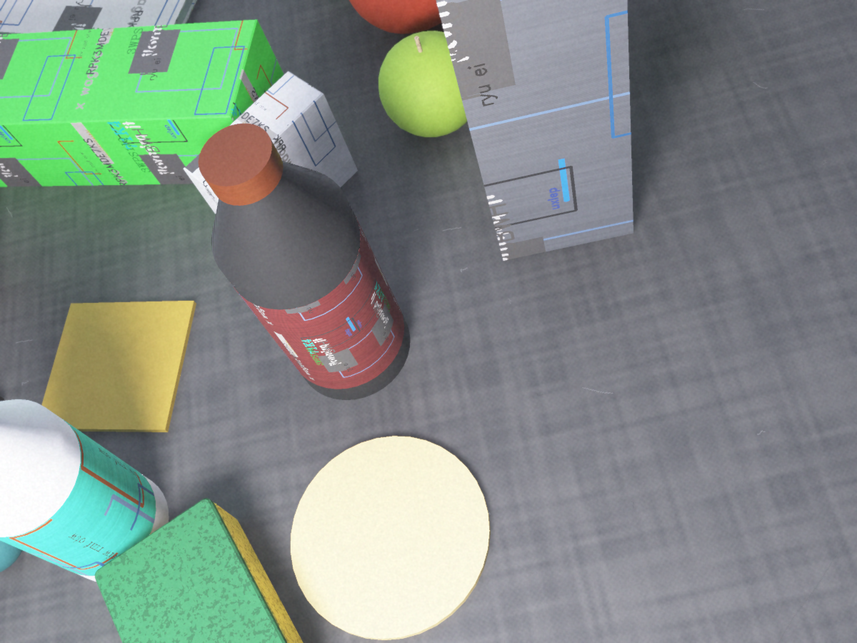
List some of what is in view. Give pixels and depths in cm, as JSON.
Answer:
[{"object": "tile", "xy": [120, 365], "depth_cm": 53.7}]

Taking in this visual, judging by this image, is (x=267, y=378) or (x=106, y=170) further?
(x=106, y=170)

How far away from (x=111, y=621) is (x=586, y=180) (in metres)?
0.319

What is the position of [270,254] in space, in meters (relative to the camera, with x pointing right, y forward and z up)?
(-0.064, 0.390, 0.027)

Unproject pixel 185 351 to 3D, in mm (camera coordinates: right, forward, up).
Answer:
(-136, 537, -17)

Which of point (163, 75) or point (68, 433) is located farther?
point (163, 75)

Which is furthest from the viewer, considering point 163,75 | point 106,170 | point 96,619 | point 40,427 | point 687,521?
point 106,170

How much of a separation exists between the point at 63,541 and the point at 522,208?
0.266 m

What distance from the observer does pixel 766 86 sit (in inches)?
21.27

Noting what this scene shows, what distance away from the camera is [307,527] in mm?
470

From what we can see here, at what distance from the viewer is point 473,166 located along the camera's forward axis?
0.556 m

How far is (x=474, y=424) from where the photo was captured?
1.581ft

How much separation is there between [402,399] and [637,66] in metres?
0.245

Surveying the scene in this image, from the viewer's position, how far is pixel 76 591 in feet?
1.587

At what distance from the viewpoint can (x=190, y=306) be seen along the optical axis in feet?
1.792

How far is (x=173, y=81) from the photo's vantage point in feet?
1.798

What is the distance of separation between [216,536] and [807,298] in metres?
0.309

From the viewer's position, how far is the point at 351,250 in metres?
0.412
